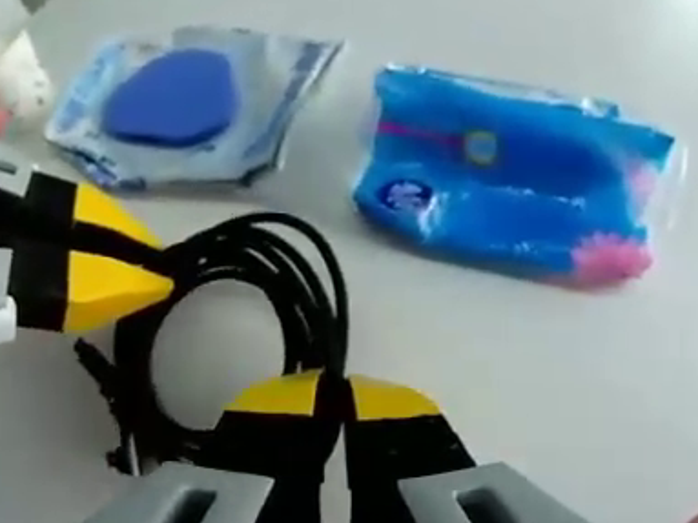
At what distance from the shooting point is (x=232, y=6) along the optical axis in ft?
0.854

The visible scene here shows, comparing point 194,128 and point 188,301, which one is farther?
point 194,128

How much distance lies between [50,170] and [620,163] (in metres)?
0.348

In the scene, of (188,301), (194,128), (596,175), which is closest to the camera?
(596,175)

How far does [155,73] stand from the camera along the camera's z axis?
0.214 meters

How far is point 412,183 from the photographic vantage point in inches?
6.07

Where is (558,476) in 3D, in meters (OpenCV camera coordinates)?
(0.079, 0.085, 0.115)

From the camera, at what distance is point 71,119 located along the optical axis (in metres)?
0.214

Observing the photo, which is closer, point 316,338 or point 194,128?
point 316,338

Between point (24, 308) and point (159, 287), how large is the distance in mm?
54

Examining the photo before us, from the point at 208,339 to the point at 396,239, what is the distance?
0.091 m

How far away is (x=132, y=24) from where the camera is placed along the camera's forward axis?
0.935 feet

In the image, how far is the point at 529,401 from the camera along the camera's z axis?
129mm

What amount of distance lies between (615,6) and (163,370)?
39.1 cm

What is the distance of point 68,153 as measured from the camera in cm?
21.0

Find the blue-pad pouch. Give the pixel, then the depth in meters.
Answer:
(186, 104), 0.198 meters

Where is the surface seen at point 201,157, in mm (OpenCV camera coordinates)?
(-76, -52, 183)

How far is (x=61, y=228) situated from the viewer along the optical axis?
0.116 m
